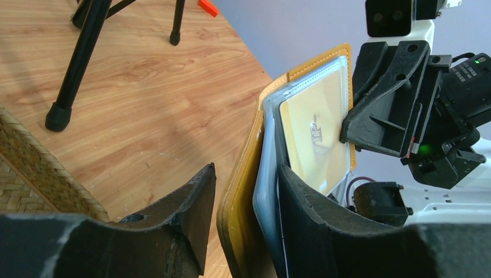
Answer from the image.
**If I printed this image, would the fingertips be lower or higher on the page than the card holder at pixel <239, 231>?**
higher

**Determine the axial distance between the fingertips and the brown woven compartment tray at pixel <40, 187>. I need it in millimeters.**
19 mm

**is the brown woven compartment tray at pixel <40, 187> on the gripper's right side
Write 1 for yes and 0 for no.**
0

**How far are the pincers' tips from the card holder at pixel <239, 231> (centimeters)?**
4.6 cm

